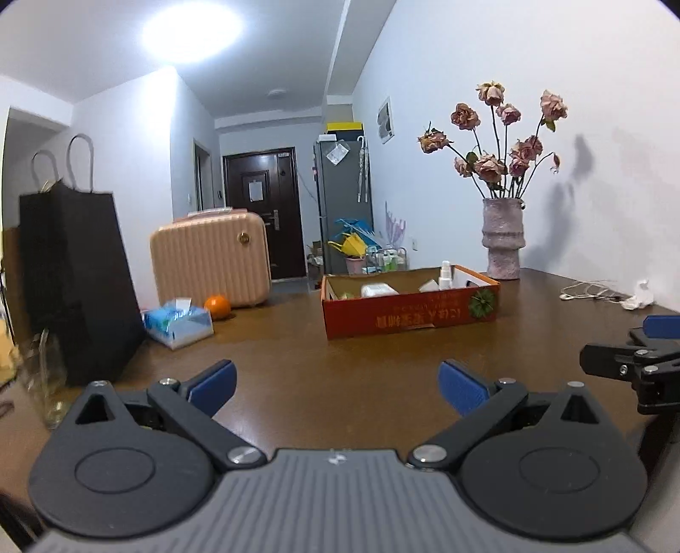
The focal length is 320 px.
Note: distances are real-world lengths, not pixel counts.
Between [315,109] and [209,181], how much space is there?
1.928m

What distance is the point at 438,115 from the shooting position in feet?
4.836

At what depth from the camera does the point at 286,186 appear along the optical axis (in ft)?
15.583

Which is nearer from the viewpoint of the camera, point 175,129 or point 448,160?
point 448,160

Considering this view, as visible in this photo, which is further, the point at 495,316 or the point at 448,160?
the point at 448,160

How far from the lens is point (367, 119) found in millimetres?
2923

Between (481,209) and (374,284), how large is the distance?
0.851 metres

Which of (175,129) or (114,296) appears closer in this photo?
(114,296)

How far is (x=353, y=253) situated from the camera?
9.526ft

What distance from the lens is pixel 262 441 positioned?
0.275 m

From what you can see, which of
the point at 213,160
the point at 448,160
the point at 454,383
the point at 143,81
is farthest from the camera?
the point at 213,160

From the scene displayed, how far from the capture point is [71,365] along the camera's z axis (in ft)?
1.120

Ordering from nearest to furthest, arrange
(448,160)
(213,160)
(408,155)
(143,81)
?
1. (448,160)
2. (408,155)
3. (143,81)
4. (213,160)

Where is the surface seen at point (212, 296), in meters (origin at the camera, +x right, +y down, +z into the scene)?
(-0.306, 0.029, 0.730)

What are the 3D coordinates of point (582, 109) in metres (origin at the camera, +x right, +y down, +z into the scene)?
(0.668, -0.478, 0.571)

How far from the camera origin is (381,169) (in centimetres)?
272.3

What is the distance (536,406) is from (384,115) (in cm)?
269.0

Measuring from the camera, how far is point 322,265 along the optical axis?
12.022 feet

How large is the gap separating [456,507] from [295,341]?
0.504 metres

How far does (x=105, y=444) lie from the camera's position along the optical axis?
0.050 metres

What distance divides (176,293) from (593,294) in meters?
1.013

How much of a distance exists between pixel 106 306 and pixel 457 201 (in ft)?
4.900

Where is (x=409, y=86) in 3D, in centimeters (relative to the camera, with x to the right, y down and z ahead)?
(46.5, -129.9, 175.6)
